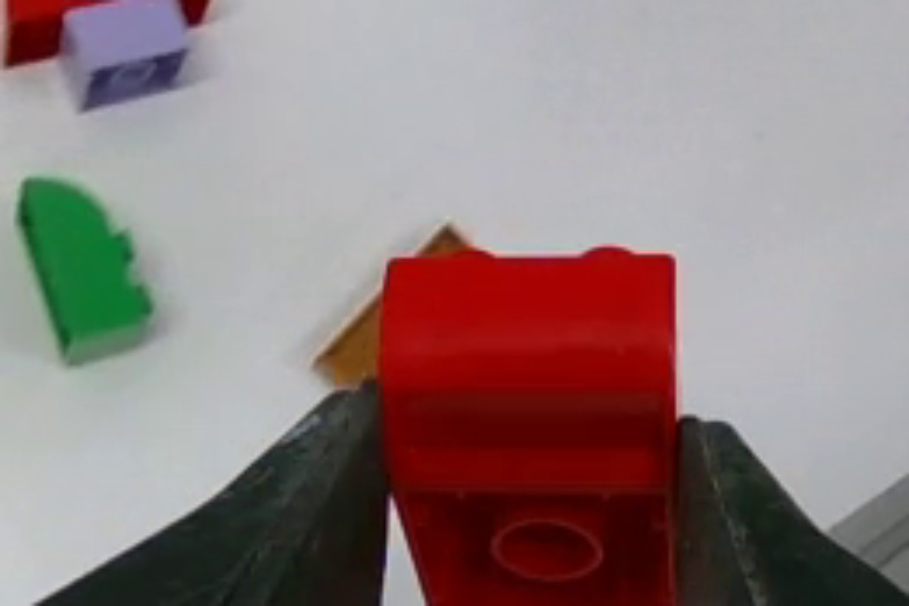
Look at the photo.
With one ping from a sonar on the camera, would it pick up the echo off the red lego brick seen at (527, 374) after the one off the purple brick seen at (123, 47)?
1: yes 2: no
Answer: 2
To start with the leftmost of the two items in the image, which should the arm pick up, the red lego brick seen at (527, 374) or the green lego seen at (85, 262)?
1: the green lego 2: the red lego brick
Answer: 1
Using a heat-style depth colormap where near is light and far is dark, would the red lego brick seen at (527, 374) or the purple brick seen at (123, 47) be the darker patch? Choose the red lego brick seen at (527, 374) or the purple brick seen at (123, 47).
1: the purple brick 2: the red lego brick
Answer: 1
From the camera's view, which side of the green lego seen at (85, 262) faces away from the red lego brick seen at (527, 374), left or right, so a sideways reach there won't hit the red lego brick seen at (527, 374)?
1: right 2: left
Answer: 2
If the photo were rotated 90 degrees clockwise, which would be further left: the red lego brick seen at (527, 374) or the purple brick seen at (123, 47)?
1: the red lego brick 2: the purple brick
Answer: 1
Suppose the image is mirrored top-to-bottom; is the red lego brick seen at (527, 374) then positioned lower in it than the green lego seen at (85, 262)?
1: no 2: yes
Answer: 1
